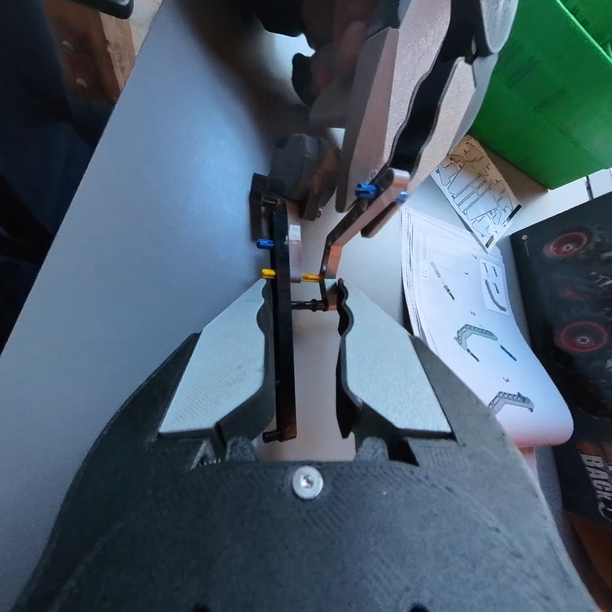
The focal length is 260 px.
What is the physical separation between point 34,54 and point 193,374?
21.0cm

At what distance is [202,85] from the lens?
17.4cm

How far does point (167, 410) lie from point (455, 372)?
6.89 inches

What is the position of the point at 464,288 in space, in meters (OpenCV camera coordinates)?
(0.142, -0.016, 0.231)

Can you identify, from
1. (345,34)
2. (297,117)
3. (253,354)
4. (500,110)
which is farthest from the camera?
(500,110)

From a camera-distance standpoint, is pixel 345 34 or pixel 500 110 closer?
pixel 345 34

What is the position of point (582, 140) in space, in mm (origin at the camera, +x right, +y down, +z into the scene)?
(298, -178, 277)

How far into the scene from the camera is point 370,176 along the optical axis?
109mm

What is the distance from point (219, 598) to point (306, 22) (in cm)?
25.4

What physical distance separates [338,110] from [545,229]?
0.854 ft

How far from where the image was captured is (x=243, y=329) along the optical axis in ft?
0.31

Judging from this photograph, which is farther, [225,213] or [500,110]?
[500,110]

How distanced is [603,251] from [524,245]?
6.1cm

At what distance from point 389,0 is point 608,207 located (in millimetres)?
257

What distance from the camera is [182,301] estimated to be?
0.14 meters

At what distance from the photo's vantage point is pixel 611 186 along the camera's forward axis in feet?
1.50

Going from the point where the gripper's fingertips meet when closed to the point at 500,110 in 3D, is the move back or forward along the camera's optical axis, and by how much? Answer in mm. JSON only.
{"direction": "forward", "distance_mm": 114}

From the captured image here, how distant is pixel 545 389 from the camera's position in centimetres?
19.9

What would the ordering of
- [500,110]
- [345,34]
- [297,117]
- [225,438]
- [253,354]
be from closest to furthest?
1. [225,438]
2. [253,354]
3. [345,34]
4. [297,117]
5. [500,110]

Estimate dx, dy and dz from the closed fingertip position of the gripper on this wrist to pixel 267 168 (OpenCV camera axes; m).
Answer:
(-0.027, -0.082, 0.026)

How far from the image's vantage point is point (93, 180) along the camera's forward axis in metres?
0.13

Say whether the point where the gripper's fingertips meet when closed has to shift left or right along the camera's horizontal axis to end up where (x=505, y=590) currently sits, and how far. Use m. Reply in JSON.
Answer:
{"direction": "right", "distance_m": 0.030}

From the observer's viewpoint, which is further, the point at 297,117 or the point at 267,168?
the point at 297,117

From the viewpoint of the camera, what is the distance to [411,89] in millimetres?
105

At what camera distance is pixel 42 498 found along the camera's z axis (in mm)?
101

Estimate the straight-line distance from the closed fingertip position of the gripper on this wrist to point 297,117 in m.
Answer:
0.14

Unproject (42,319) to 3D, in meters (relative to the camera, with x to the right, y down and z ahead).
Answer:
(-0.116, 0.006, 0.113)
